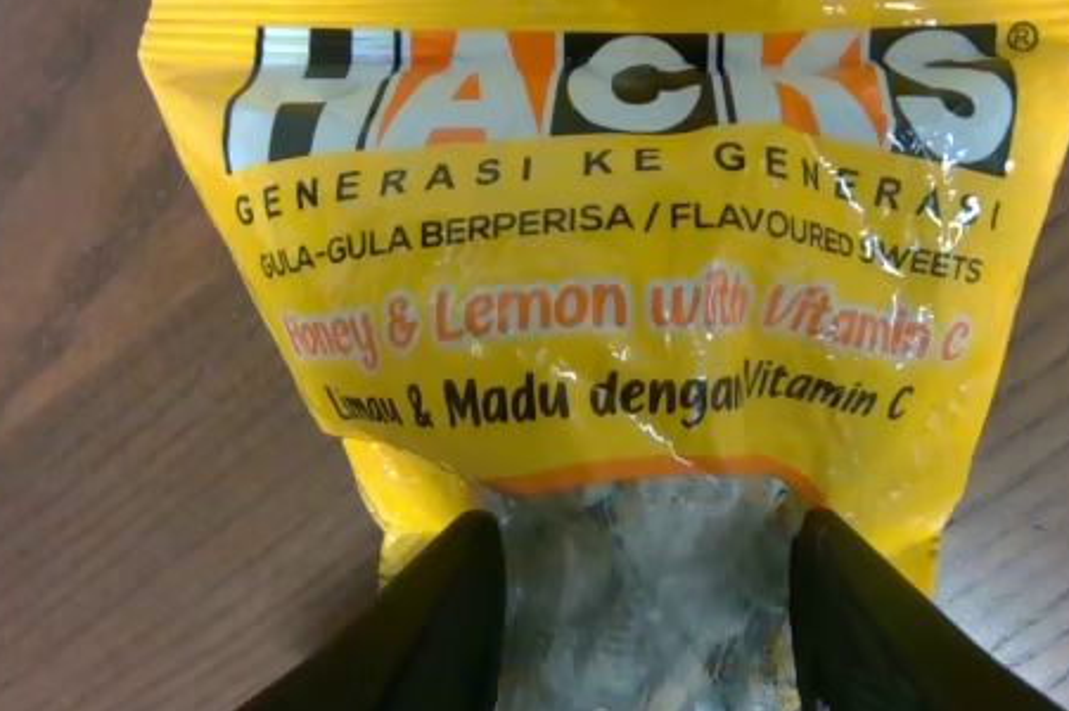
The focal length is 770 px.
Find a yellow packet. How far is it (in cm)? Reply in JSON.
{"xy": [619, 124], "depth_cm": 8.1}
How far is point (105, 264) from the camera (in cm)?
13.1
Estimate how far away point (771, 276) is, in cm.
7.9
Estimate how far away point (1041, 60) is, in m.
0.09
